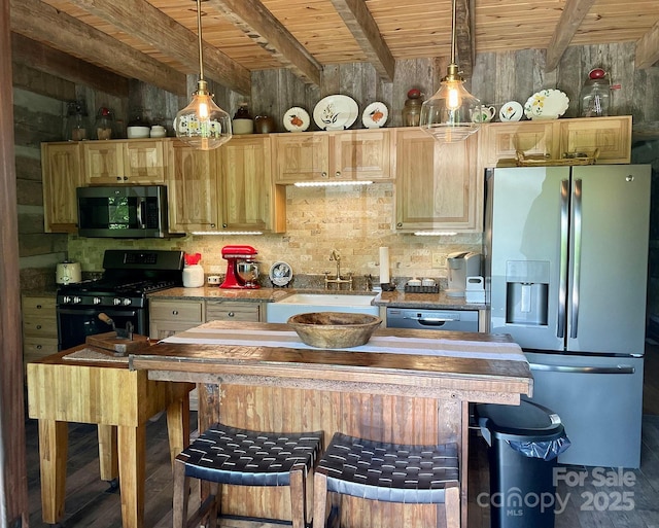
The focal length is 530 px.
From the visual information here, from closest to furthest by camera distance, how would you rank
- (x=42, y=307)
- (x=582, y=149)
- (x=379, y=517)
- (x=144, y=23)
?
(x=379, y=517), (x=144, y=23), (x=582, y=149), (x=42, y=307)

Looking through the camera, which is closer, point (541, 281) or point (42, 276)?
point (541, 281)

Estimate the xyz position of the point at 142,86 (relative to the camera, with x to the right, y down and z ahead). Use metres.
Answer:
(-1.67, -1.59, 4.75)

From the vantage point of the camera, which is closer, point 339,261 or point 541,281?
point 541,281

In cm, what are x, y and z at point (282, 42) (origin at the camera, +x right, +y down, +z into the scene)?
(-31, -148, 354)

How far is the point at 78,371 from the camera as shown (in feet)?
7.76

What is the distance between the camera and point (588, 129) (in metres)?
3.68

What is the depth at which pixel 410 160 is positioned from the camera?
3955 millimetres

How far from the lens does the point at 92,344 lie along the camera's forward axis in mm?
2602

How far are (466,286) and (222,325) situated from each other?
1.79 metres

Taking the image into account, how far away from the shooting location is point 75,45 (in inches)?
133

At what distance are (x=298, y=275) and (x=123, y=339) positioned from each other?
2.12 meters

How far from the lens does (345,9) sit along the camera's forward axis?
9.25 feet

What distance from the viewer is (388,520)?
225 cm

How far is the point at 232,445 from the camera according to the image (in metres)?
2.08

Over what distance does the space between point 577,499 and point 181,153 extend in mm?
3663

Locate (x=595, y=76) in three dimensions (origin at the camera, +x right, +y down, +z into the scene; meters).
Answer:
(1.88, -1.33, 3.75)

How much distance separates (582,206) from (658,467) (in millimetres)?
1672

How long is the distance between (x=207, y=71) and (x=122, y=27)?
3.13 feet

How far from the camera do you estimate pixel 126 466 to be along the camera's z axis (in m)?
2.35

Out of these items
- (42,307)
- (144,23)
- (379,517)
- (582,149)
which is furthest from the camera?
(42,307)

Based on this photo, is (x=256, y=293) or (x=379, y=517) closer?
(x=379, y=517)

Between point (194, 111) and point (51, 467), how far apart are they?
1816mm
